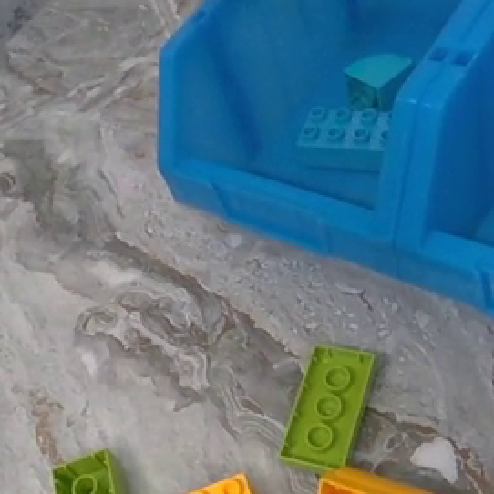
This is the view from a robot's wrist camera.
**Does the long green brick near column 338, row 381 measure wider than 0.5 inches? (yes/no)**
yes

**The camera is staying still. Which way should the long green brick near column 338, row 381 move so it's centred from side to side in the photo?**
left

